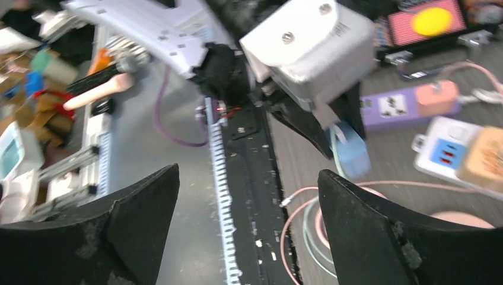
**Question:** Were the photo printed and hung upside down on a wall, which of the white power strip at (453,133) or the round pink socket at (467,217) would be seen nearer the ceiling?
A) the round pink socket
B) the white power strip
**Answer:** A) the round pink socket

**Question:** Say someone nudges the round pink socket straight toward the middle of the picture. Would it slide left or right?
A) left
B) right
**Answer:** A) left

